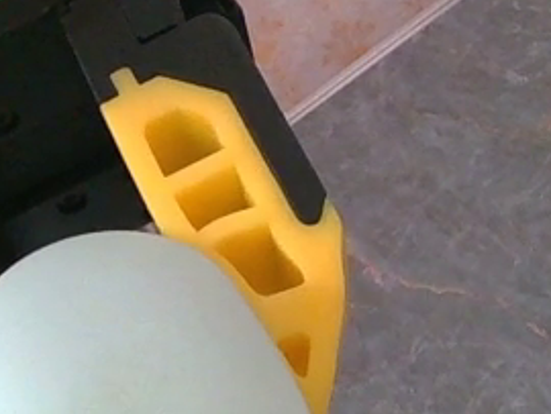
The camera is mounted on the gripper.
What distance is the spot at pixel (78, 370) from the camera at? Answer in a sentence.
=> Along the camera's viewing axis, the spot at pixel (78, 370) is 10.1 centimeters out.
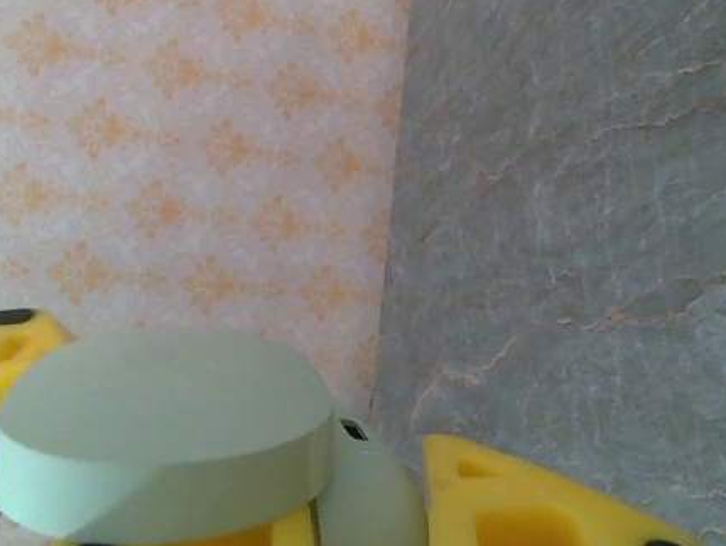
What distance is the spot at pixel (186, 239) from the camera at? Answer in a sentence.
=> Along the camera's viewing axis, the spot at pixel (186, 239) is 67.4 centimeters out.
